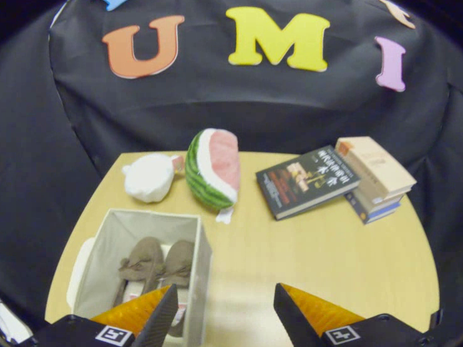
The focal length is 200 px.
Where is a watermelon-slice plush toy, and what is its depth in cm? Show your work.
Position in the image: (213, 154)
Opposite edges: (185, 175), (239, 175)
Size in pixels = 239 − 185 = 54 px
Physical size ≈ 13.8 cm
Depth = focal length × physical size / size in pixels = 200 × 13.8 / 54 = 51.1 cm
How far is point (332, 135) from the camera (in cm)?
73.5
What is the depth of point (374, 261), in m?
0.406
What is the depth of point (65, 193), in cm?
77.9
